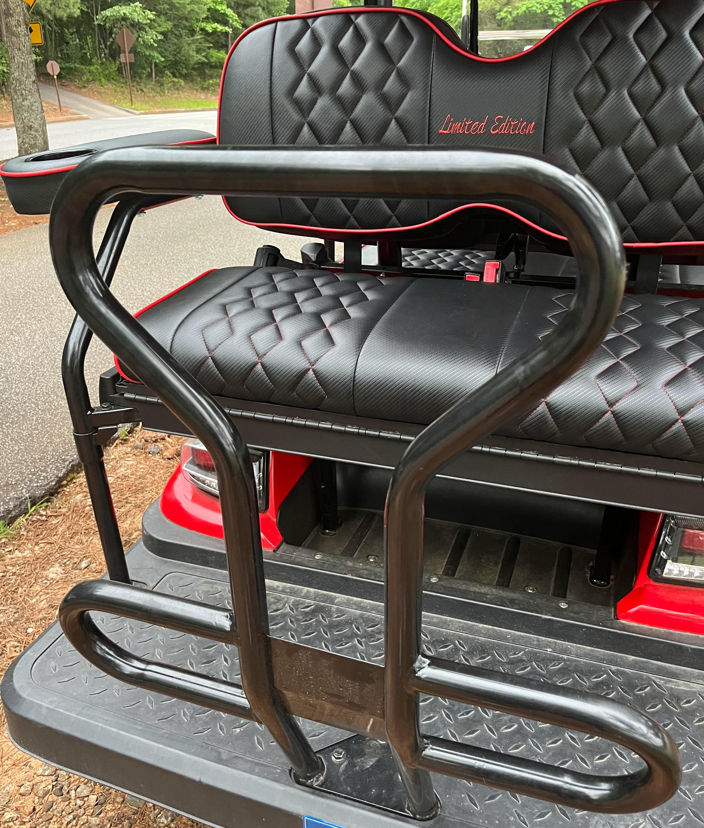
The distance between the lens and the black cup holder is one hundred thirty-nine centimetres.
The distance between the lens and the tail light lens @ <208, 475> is one hundred forty-eight centimetres.
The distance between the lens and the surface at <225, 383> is one hundred thirty-three centimetres.
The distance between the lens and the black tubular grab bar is ninety-three centimetres.
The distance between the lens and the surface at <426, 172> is eighty-five centimetres.
